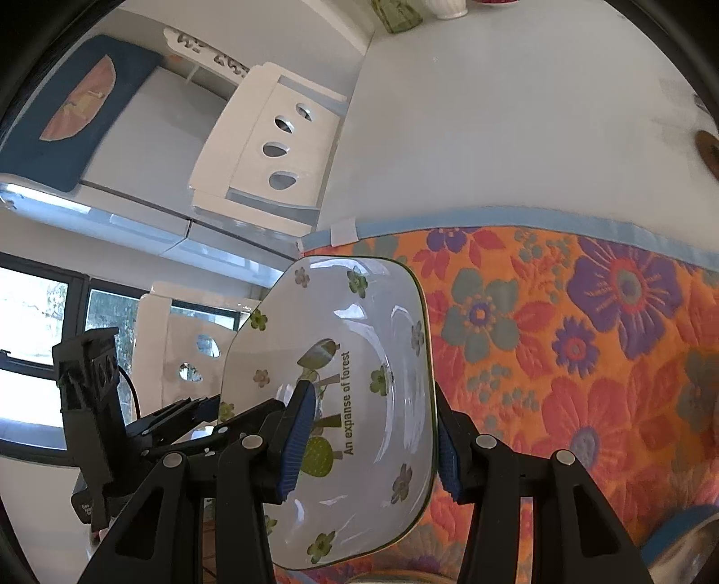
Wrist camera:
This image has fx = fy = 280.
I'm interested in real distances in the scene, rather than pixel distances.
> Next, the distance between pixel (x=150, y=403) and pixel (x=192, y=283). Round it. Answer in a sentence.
A straight line from pixel (x=150, y=403) to pixel (x=192, y=283) would be 1.10 m long.
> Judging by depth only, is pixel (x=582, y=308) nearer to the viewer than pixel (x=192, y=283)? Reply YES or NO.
YES.
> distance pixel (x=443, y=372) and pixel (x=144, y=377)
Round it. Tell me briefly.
Between pixel (x=443, y=372) and pixel (x=144, y=377), the distance is 0.46 m.
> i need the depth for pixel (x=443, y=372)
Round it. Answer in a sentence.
Seen from the camera, pixel (x=443, y=372) lies at a depth of 0.22 m.
